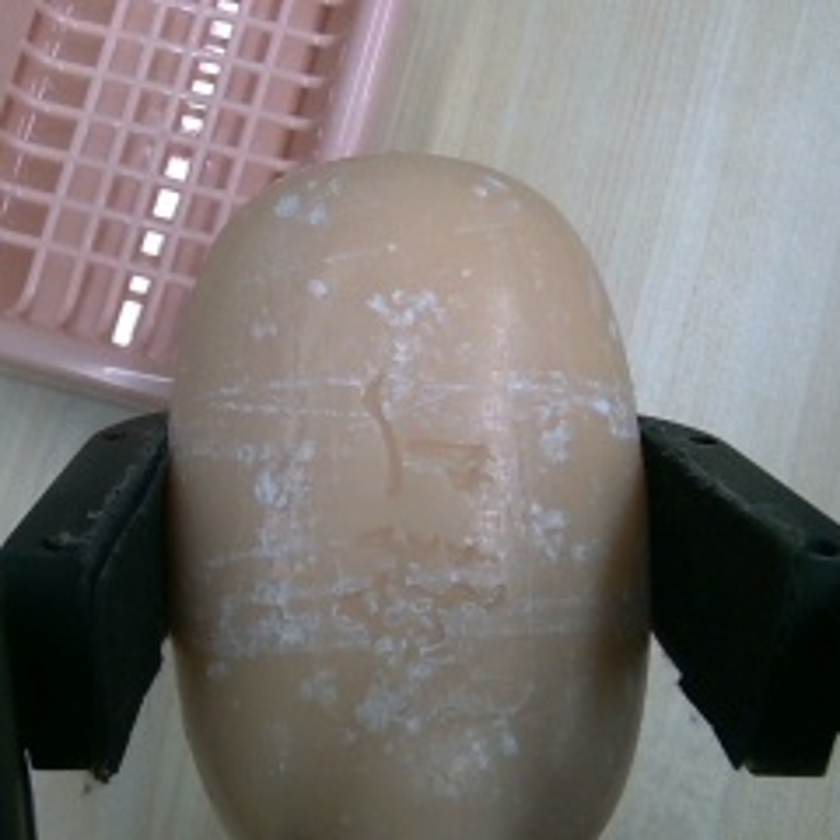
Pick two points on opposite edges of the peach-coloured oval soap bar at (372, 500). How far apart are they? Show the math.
Real span ≈ 5.1 cm
Edges: (172, 506), (641, 492)
Span in the image = √((641 − 172)² + (506 − 492)²) = 469 px
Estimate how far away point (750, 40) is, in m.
0.18
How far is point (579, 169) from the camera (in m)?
0.17
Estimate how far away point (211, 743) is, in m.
0.08
